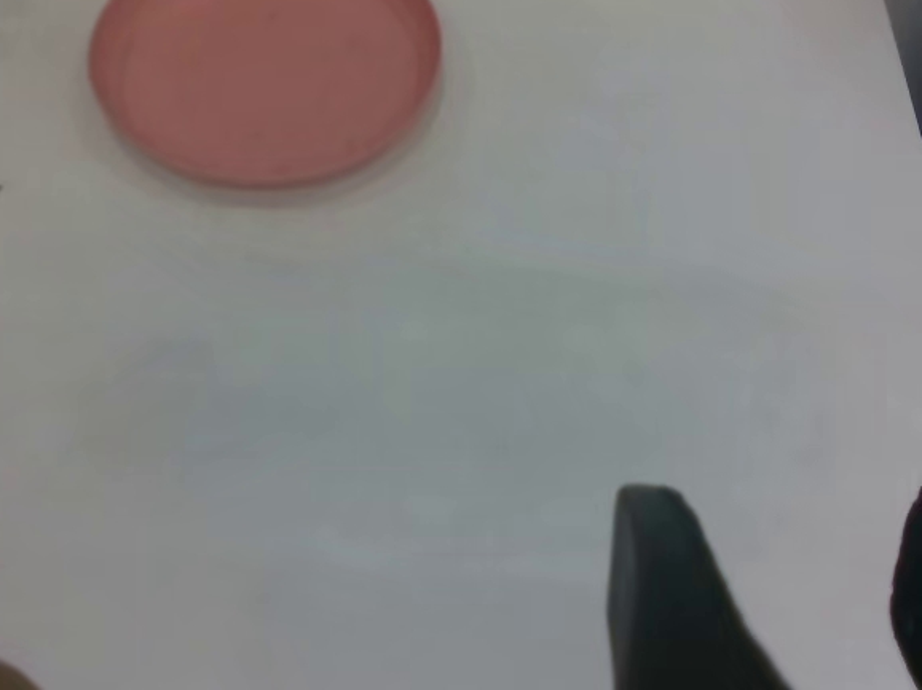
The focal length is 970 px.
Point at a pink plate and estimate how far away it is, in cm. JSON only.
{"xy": [265, 54], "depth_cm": 58.9}
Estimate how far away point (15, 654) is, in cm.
41.5
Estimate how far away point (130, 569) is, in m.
0.434
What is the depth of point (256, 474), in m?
0.457
